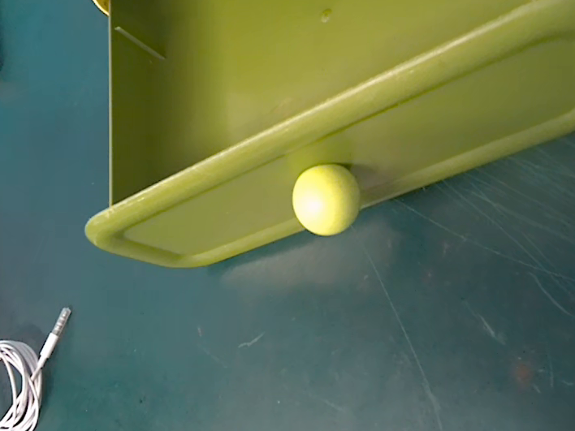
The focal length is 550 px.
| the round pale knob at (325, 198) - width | 0.023 metres |
